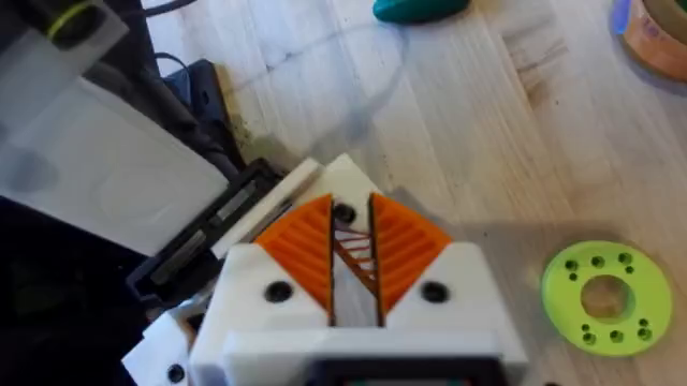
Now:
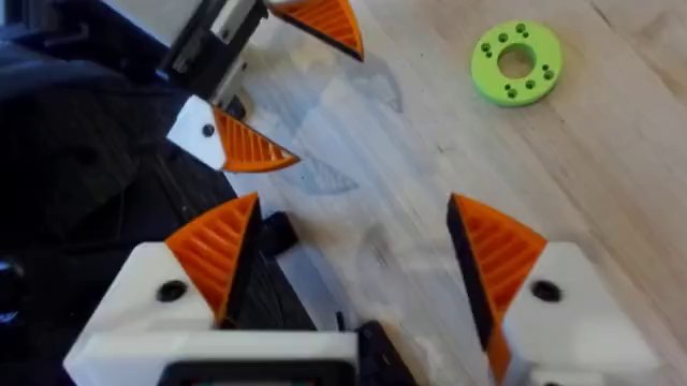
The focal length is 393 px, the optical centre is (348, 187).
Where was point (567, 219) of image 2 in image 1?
out of view
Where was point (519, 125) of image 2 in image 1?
[584, 370]
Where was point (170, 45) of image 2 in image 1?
[149, 259]
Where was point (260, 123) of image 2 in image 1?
hidden
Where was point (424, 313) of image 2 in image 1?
out of view
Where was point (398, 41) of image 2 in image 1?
[461, 208]
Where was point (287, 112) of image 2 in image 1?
hidden
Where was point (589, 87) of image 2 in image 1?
out of view
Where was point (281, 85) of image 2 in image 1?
hidden
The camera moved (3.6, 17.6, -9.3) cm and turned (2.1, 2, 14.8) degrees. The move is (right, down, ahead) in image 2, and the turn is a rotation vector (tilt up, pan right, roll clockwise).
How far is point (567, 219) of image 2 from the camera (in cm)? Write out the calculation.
Same point in image 1: out of view, so can't triangulate
Estimated depth: about 40.5 cm
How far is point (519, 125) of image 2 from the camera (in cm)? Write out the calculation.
Same point in image 1: (584, 370)
Lens distortion: small
With the camera's turn undone = (584, 370) rotated by (-2.1, -2, -14.8) degrees = (609, 319)
Shift in y = 319 - 125 = 194 px
Pixels from centre = 319 - 187 = 132 px
Depth = (focal length * move down - pixels from centre * move ahead) / shift = (393 * 17.6 - 132 * (-9.3)) / 194 = (6916.8 - (-1227.6)) / 194 = 8144.4 / 194 = 42.0 cm
